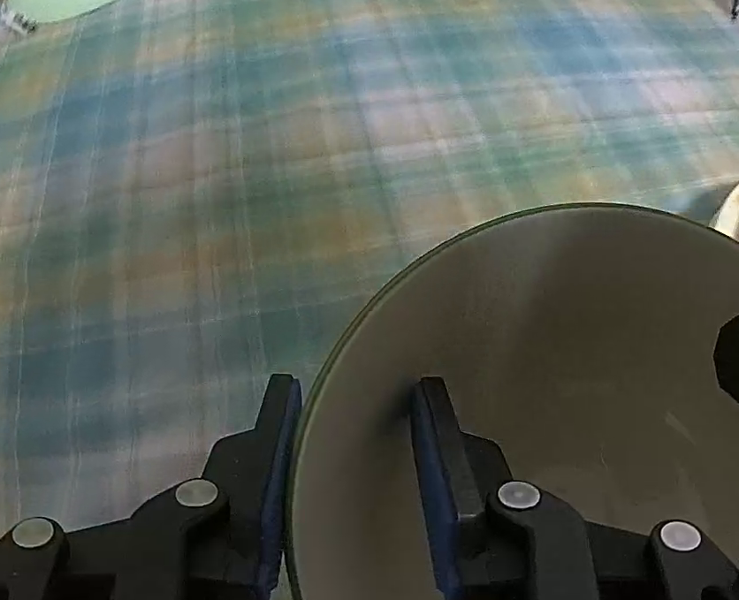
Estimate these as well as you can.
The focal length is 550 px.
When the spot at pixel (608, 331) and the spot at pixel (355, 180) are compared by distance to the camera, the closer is the spot at pixel (608, 331).
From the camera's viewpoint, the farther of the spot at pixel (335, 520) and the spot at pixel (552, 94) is the spot at pixel (552, 94).
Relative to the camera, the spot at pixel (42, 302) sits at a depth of 23.2 cm.
